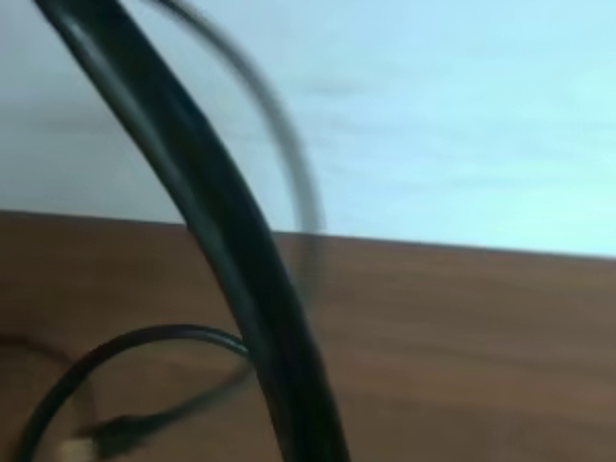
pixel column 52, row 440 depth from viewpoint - 542 millimetres
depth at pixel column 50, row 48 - 537 millimetres
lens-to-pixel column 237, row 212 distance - 61 millimetres
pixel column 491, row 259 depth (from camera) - 572 millimetres
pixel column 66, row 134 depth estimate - 612 millimetres
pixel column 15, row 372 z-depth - 593 millimetres
